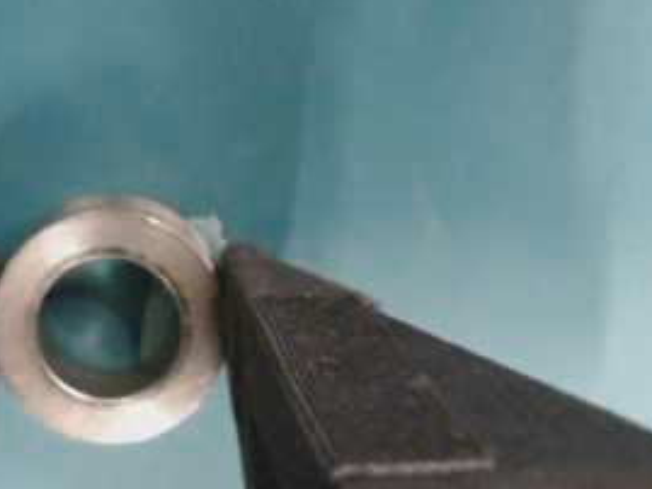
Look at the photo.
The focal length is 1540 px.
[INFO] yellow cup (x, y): Not found.
